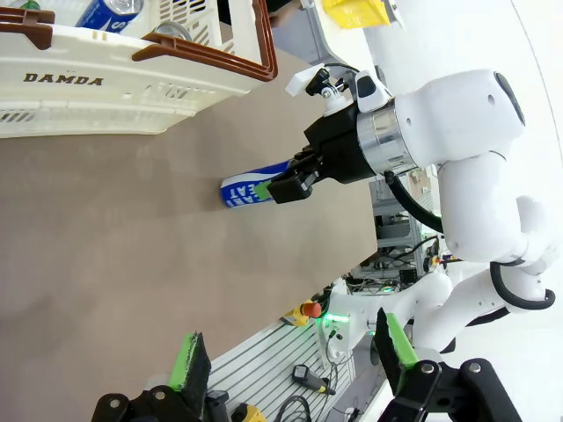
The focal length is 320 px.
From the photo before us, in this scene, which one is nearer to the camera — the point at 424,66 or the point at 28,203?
the point at 28,203

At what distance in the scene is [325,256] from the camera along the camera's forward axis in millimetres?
760

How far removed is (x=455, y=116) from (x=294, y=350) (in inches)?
29.58

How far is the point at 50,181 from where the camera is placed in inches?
11.28

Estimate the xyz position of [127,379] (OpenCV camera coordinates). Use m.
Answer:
(-0.191, 0.201, 0.328)

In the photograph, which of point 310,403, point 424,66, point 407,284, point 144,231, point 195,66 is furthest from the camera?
point 424,66

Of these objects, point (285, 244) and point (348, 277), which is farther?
point (348, 277)

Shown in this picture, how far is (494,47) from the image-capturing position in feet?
9.748

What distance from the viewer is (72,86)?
0.208m

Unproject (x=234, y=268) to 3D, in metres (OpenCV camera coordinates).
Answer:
(-0.077, 0.084, 0.510)

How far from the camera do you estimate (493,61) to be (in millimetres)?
3020

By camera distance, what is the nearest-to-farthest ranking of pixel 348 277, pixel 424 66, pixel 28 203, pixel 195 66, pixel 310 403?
pixel 195 66
pixel 28 203
pixel 310 403
pixel 348 277
pixel 424 66

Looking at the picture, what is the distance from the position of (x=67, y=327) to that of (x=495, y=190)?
48.9 cm

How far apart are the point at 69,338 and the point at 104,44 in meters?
0.298

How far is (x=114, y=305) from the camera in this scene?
335mm

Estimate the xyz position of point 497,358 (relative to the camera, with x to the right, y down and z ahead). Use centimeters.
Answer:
(254.0, 167.1, 290.5)

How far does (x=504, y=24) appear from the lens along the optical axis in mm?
2828

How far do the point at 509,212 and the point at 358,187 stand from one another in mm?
697

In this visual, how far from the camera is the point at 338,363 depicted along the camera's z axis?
39.57 inches

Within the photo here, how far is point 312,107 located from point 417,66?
12.145 feet

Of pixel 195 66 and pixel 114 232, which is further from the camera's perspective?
pixel 114 232

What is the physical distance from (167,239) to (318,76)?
0.933 feet

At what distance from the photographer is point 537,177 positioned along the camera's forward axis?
113.44 inches
